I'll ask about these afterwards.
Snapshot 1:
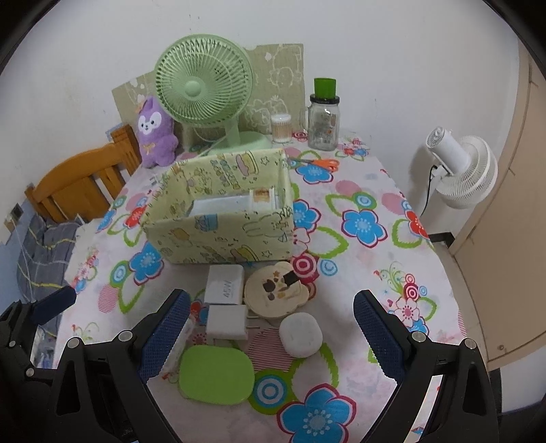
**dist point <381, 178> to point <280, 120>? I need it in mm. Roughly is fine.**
295

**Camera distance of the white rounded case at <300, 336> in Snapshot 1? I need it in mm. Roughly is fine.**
213

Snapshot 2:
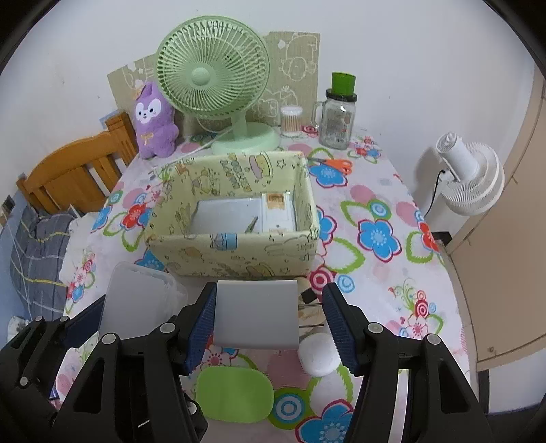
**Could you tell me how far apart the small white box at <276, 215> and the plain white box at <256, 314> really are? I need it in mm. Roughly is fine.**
219

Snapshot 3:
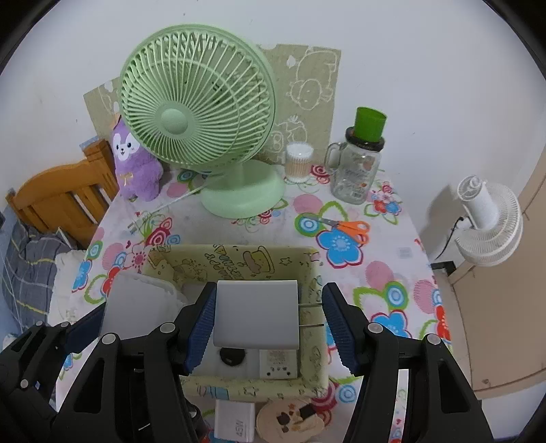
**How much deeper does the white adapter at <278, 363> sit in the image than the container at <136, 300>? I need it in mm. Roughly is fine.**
99

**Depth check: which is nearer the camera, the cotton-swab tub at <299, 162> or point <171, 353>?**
point <171, 353>

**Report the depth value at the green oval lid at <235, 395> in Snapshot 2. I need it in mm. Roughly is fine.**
187

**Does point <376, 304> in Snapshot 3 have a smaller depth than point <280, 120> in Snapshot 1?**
Yes

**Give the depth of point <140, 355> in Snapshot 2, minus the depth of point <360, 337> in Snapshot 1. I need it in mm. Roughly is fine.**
-156

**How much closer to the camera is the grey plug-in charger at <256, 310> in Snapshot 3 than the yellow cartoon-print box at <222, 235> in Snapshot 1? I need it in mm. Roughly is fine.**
143

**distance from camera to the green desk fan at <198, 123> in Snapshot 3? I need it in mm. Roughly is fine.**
197

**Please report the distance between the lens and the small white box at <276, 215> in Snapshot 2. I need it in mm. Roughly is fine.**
311

